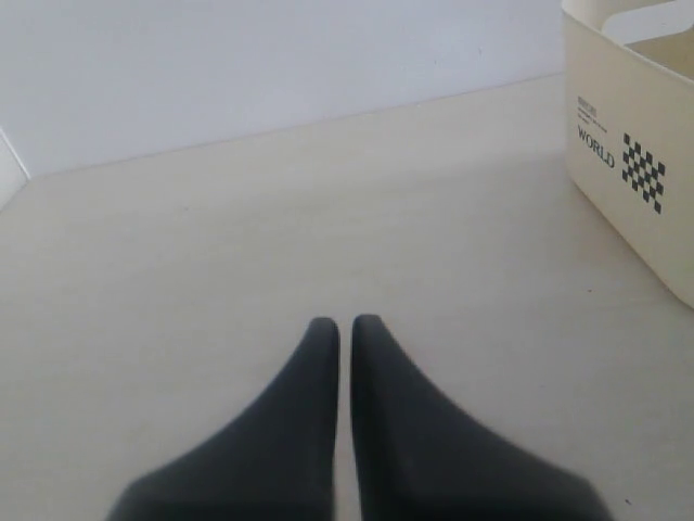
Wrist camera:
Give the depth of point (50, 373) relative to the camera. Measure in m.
0.405 metres
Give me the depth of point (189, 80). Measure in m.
0.652 metres
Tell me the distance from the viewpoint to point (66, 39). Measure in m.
0.622 metres
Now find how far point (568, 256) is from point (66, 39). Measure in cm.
58.8 centimetres
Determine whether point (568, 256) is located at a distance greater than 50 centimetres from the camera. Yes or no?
no
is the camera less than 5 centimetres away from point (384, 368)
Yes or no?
no
